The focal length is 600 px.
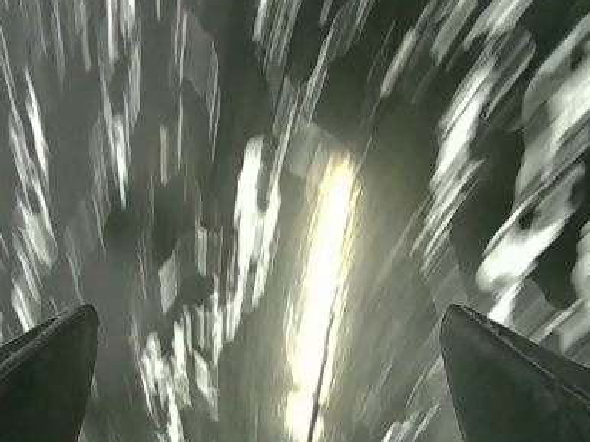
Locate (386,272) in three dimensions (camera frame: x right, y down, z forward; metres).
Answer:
(0.042, 0.024, 0.279)

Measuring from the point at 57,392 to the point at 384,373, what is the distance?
0.624 feet

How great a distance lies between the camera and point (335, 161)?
0.28 metres

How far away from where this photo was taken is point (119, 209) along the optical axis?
338 millimetres

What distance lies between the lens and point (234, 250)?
0.31m

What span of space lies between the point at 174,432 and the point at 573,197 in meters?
0.24

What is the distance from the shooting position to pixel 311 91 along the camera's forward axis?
287mm

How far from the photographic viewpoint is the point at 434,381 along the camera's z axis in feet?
0.90

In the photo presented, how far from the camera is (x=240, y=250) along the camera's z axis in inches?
12.17

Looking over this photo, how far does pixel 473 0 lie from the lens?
10.07 inches

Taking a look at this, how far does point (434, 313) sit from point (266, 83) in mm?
135

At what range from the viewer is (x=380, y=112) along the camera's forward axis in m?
0.28

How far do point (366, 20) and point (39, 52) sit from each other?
0.654 ft

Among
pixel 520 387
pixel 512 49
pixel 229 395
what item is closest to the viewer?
pixel 520 387

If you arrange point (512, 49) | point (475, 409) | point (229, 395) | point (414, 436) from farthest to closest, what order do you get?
point (229, 395), point (414, 436), point (512, 49), point (475, 409)

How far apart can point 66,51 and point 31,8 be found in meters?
0.04

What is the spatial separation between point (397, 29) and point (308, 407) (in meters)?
0.18

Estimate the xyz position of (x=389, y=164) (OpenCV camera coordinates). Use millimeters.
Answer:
(43, -25, 275)

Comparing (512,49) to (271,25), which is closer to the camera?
(512,49)

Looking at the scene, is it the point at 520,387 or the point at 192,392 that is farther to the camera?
the point at 192,392

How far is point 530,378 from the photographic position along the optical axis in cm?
10.1

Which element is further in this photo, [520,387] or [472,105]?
[472,105]

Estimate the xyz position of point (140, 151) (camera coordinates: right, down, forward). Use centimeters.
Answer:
(-8.5, -3.8, 32.9)
